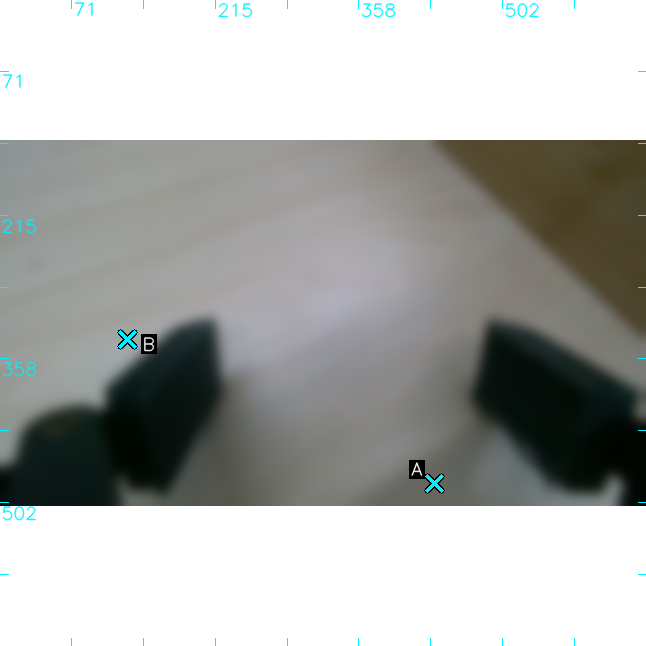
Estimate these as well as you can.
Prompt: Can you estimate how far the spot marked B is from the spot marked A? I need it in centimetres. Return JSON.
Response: {"result_cm": 10.4}

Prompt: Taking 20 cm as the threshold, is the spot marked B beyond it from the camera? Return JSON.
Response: {"result": false}

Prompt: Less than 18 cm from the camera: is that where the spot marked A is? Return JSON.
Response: {"result": true}

